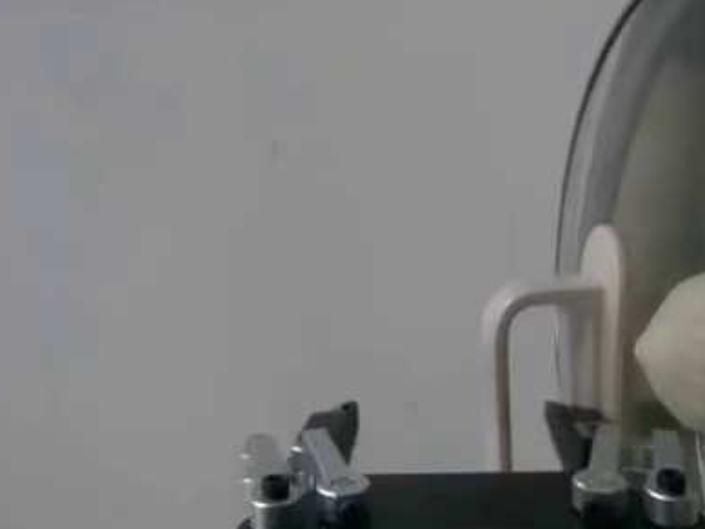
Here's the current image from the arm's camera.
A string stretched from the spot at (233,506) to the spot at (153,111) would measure 14.4 inches.
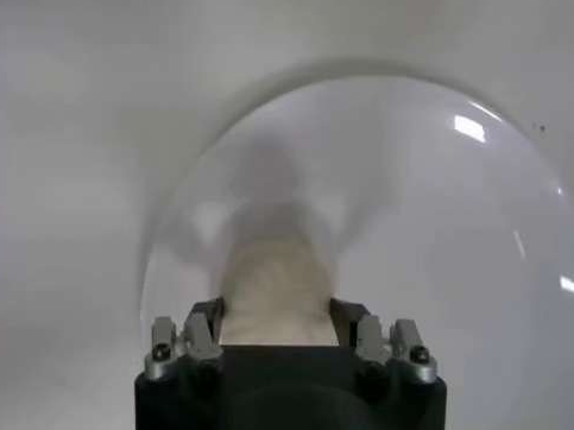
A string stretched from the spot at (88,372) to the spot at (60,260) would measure 3.0 inches.
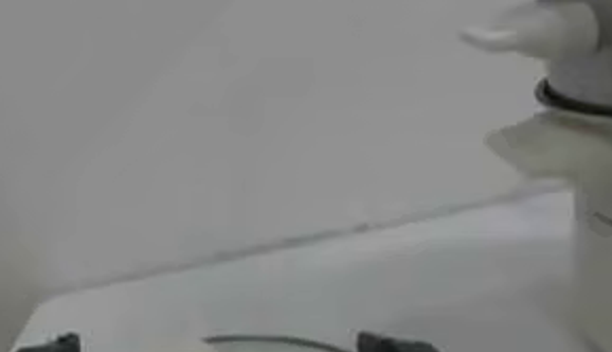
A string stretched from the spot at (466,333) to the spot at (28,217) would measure 16.6 inches.
